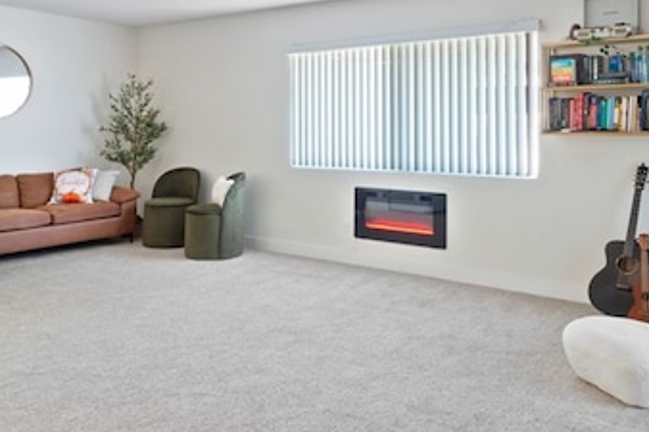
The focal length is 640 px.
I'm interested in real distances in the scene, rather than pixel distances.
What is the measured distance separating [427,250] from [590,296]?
155 centimetres

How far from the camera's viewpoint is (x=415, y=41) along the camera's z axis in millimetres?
5516

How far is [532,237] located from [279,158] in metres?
2.85

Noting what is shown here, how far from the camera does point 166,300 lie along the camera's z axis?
4.93 m

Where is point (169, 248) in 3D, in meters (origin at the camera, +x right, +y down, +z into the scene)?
(-1.65, 0.33, 6.97)

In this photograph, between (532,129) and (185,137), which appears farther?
(185,137)

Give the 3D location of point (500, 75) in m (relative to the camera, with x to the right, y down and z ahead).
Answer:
(1.44, -1.15, 5.07)

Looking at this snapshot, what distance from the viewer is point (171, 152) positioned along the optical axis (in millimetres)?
7798

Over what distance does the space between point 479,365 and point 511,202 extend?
1985 mm

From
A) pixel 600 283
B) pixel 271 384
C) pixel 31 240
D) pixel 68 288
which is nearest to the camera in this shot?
pixel 271 384

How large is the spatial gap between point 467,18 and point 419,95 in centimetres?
79

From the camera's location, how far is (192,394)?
3.22m

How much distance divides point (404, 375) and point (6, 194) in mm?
5039

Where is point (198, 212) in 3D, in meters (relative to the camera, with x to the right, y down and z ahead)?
(-1.25, -0.05, 6.42)

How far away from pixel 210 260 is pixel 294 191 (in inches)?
43.2

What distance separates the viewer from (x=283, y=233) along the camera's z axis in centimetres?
678

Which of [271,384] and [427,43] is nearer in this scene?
[271,384]

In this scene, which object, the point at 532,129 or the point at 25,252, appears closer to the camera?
the point at 532,129

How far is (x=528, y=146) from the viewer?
4998 millimetres

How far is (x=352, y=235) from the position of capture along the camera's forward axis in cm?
624

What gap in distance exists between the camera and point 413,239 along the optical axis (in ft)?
19.0

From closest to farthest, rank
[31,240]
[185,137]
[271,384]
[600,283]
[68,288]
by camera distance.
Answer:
[271,384], [600,283], [68,288], [31,240], [185,137]

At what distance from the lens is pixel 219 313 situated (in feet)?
15.0
